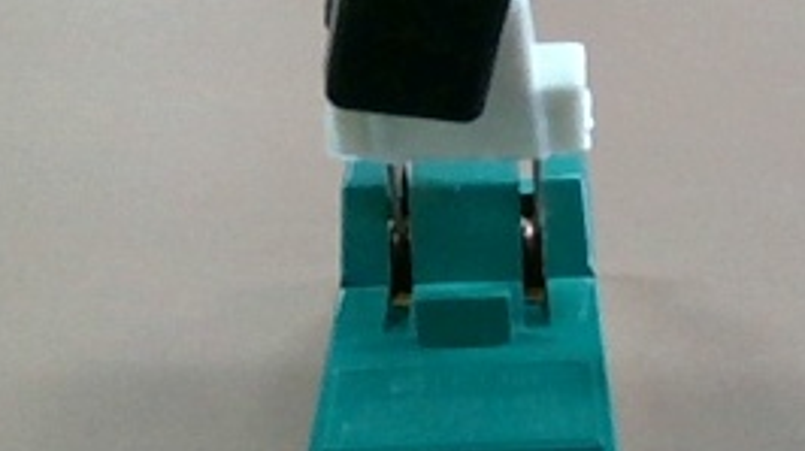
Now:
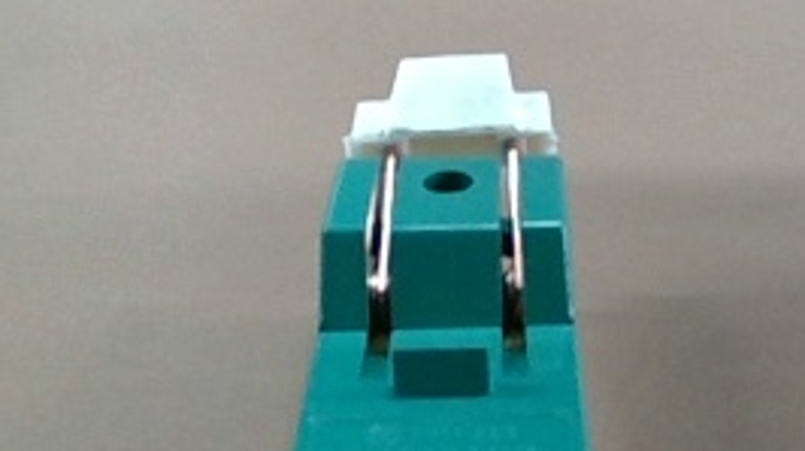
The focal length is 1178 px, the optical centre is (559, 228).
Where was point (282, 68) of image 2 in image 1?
[295, 40]
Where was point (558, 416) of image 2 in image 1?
[581, 365]
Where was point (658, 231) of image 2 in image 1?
[673, 195]
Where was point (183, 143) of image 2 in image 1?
[197, 113]
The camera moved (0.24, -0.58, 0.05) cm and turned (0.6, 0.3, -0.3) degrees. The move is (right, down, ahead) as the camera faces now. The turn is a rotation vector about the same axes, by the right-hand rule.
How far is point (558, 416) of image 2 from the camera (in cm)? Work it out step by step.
Match in image 1: (581, 365)
Lens distortion: small
With the camera's turn undone = (581, 365) rotated by (-0.6, -0.3, 0.3) degrees = (574, 378)
Parallax in y = 378 - 416 = -38 px
Pixels from centre = 378 - 228 = 150 px
Depth = (focal length * move down - pixels from centre * move ahead) / parallax = (1178 * (-0.58) - 150 * 0.05) / (-38) = (-683.24 - 7.5) / (-38) = -690.74 / (-38) = 18.2 cm
